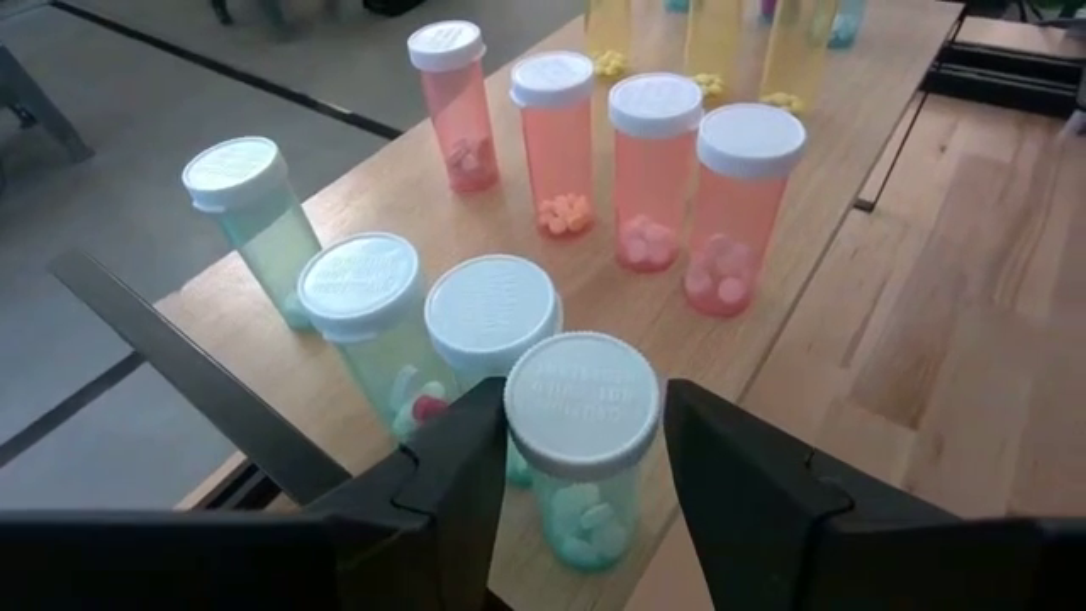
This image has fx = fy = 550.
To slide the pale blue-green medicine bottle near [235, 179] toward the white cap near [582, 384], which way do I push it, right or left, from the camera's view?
right

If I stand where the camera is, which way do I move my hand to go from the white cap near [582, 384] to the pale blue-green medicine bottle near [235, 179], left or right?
left

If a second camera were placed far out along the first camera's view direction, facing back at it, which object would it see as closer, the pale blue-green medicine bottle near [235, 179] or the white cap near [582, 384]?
the pale blue-green medicine bottle

